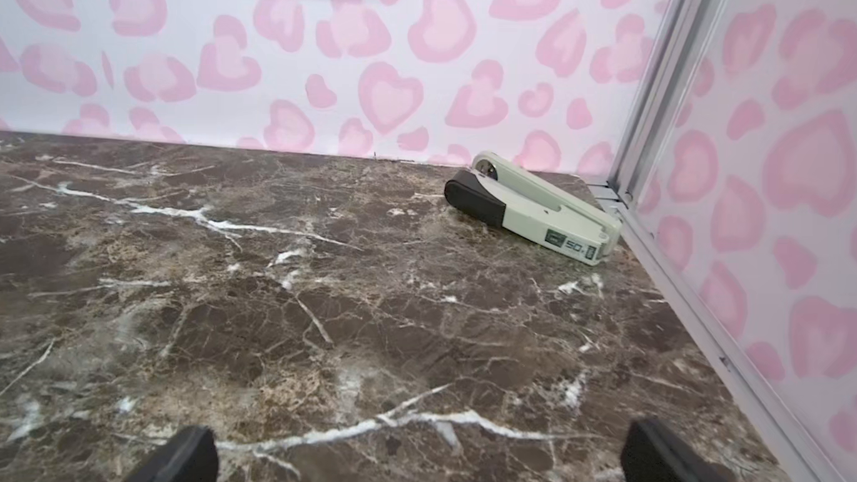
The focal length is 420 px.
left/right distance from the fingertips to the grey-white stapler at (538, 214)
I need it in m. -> right: 0.105
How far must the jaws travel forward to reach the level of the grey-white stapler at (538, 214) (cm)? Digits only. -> 25.8
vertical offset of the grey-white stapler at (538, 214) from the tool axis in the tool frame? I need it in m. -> down: 0.076
